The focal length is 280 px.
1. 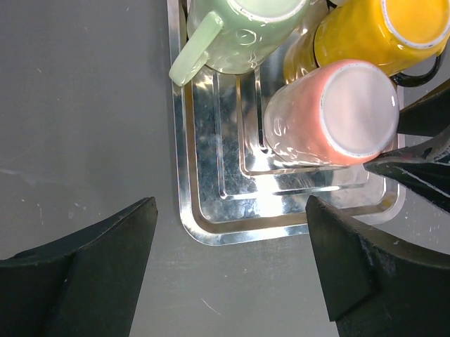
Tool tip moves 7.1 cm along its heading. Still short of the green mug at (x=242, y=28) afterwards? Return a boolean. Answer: true
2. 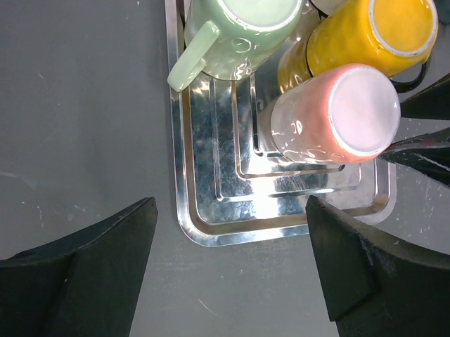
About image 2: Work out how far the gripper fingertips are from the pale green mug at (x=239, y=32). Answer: ~12.5 cm
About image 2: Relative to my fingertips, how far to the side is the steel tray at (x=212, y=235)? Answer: left 1.8 cm
